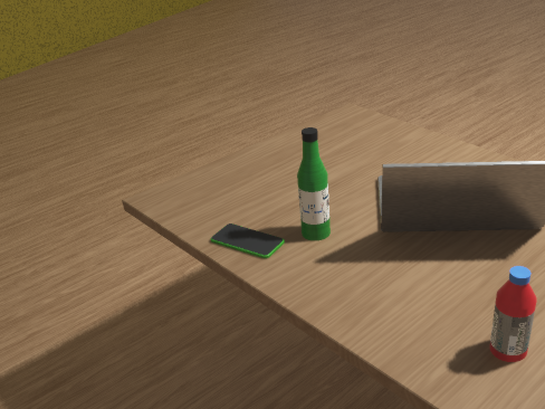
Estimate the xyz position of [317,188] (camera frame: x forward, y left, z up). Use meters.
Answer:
(1.224, -0.088, 0.032)

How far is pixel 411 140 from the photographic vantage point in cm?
165.0

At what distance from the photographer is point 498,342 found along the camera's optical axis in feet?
3.083

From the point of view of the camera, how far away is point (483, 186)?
45.00 inches

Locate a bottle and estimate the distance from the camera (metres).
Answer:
(313, 189), 1.224 metres

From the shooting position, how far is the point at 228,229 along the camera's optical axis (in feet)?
4.390

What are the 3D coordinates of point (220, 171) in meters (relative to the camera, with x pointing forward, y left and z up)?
(1.586, 0.127, 0.081)

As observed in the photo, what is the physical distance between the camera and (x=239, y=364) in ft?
6.082

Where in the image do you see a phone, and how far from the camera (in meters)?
(248, 240), 1.295 meters

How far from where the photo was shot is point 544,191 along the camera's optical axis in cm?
114.3

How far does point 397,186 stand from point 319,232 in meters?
0.201

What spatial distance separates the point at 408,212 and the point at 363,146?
0.443 m

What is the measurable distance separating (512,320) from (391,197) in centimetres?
36.7

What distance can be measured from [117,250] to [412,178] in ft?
5.112

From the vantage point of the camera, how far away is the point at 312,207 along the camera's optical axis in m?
1.245

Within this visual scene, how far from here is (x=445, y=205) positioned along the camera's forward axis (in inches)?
47.25
